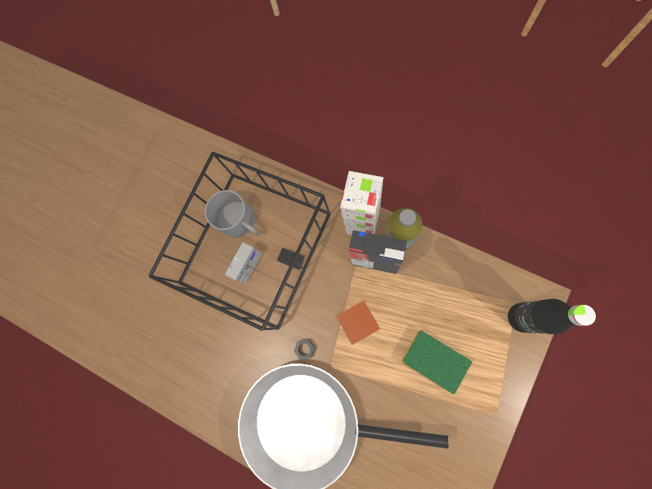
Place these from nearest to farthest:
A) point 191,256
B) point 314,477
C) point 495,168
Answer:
point 314,477 < point 191,256 < point 495,168

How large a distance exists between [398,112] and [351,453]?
1.490m

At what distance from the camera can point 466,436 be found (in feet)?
2.484

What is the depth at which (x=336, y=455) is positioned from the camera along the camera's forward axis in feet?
2.517

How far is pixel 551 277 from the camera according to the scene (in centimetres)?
156.2

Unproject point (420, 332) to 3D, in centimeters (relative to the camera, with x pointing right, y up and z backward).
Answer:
(19.3, -17.8, -77.7)

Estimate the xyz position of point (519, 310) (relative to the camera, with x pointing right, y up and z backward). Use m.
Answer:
(0.372, -0.128, -0.735)

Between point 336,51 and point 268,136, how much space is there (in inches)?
21.43

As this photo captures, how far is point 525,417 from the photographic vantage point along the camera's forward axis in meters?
1.469

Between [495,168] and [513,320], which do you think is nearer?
[513,320]

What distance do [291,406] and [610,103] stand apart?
1.857 metres

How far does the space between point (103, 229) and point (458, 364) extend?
0.870 metres

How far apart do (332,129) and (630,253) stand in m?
1.360

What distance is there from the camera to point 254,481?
5.004ft

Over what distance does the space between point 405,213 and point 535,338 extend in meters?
0.383

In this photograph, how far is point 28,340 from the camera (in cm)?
174.8

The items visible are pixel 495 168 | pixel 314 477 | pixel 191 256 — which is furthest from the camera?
pixel 495 168

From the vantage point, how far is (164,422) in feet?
5.279

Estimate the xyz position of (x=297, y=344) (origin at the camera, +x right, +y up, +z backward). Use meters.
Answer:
(-0.061, -0.211, -0.808)

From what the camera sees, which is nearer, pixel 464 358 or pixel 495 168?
pixel 464 358

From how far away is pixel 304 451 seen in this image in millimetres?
780

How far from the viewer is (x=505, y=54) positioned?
1.785 meters
